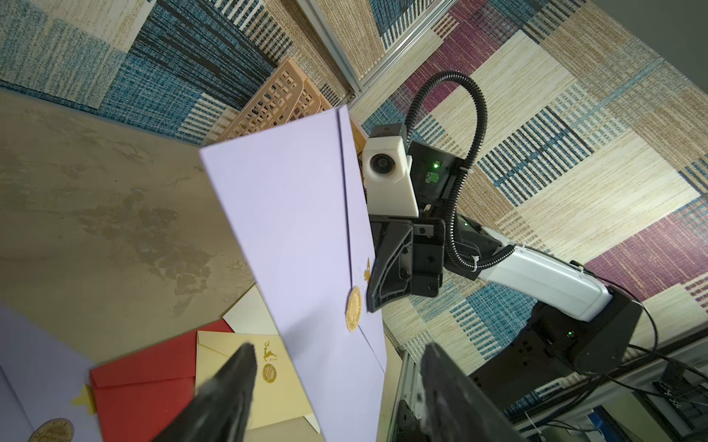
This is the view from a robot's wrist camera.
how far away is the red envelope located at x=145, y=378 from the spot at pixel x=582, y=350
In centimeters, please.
~53.1 cm

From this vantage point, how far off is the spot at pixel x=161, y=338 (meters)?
0.283 m, roughly.

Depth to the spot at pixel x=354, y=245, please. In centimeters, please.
Roughly 15.6 cm from the viewpoint.

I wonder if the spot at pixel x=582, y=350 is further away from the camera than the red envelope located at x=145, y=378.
Yes

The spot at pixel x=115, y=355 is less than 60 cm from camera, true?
Yes

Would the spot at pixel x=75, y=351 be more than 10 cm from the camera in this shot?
Yes

